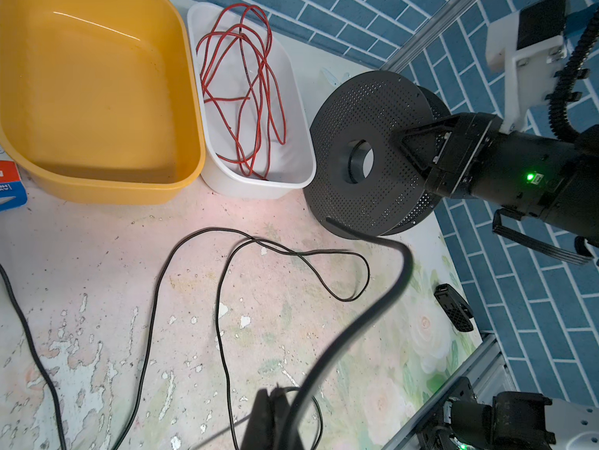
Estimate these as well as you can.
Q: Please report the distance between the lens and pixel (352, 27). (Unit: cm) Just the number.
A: 66.9
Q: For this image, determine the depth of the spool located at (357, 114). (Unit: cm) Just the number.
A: 37.7
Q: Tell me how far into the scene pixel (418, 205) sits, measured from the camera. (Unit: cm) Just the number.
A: 34.2
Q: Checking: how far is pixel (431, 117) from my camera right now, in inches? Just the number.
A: 12.2
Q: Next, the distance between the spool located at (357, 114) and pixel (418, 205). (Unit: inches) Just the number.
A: 5.5
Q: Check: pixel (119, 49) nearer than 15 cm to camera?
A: No.
